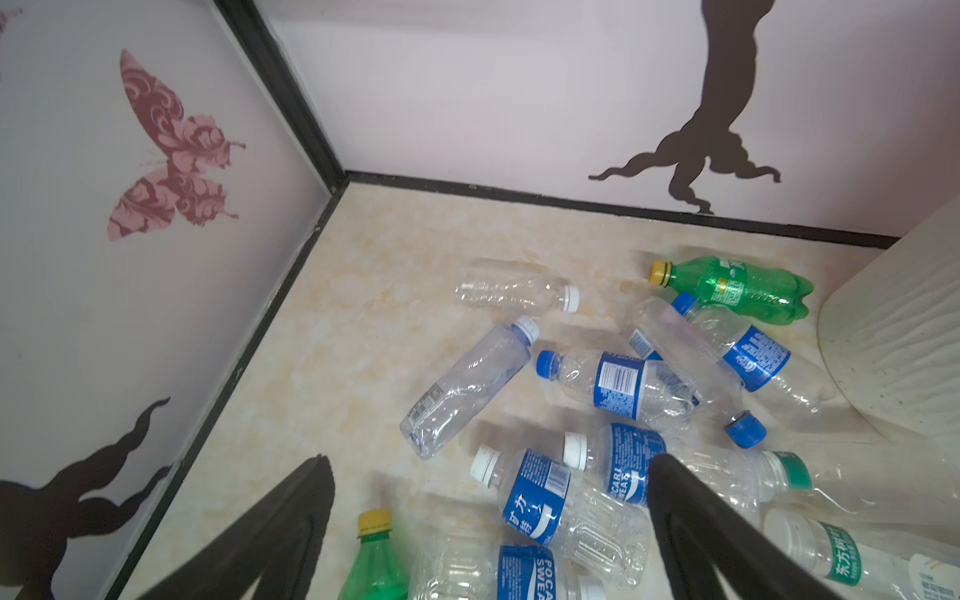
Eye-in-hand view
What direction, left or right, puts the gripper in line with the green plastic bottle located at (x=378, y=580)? The answer is left.
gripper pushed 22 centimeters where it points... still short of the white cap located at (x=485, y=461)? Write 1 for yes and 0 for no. 0
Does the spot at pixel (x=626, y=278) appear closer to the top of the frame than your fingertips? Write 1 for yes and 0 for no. 1.
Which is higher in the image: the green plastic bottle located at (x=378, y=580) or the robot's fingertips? In the image, the robot's fingertips appear higher than the green plastic bottle located at (x=378, y=580).
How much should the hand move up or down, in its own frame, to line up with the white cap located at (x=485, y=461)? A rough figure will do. It's 20 centimeters down in the gripper's frame.
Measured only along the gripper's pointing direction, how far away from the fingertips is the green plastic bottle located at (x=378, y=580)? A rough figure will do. Roughly 9 centimeters ahead of the tips.
